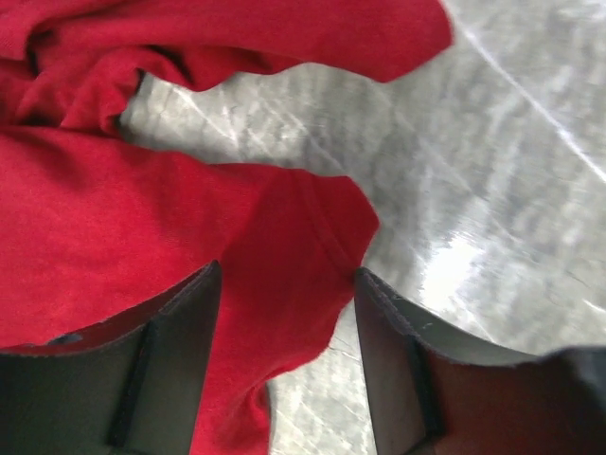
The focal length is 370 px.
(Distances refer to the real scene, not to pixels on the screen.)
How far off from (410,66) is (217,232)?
9.9 centimetres

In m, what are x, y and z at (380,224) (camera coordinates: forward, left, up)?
(0.170, -0.036, 0.003)

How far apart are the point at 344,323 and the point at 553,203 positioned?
10.7 cm

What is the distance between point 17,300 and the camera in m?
0.188

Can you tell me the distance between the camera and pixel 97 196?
0.531 feet

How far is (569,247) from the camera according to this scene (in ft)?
0.510

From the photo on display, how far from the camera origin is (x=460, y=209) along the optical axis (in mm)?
161

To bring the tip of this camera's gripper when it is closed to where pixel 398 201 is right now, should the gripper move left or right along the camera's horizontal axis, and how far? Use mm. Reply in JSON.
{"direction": "right", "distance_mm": 49}

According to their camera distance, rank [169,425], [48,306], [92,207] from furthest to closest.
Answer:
[48,306]
[92,207]
[169,425]

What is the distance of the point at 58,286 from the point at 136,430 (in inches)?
5.52

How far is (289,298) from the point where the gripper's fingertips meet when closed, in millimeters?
13

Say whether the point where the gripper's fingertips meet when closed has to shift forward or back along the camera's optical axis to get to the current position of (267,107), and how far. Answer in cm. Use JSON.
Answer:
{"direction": "forward", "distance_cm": 1.9}

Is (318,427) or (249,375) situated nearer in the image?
(249,375)

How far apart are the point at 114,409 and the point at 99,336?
17 mm

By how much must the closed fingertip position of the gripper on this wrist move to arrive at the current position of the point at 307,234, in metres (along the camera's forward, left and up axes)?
(0.004, -0.008, 0.016)

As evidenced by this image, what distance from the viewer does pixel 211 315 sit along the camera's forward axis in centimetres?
13.2

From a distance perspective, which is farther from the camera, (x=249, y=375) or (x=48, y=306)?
(x=48, y=306)

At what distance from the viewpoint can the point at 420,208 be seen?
16.5cm

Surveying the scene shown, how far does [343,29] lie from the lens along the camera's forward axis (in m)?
0.137

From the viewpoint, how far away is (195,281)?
0.398 feet

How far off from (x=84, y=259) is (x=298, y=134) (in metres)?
0.117

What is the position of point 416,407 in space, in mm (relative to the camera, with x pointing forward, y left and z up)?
(67, -21, -32)

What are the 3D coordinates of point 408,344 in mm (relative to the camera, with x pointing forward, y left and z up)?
(74, -22, -23)

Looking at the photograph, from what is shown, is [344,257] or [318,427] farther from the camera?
[318,427]

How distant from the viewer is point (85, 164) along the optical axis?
0.166 meters

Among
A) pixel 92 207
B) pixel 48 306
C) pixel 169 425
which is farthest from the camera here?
pixel 48 306
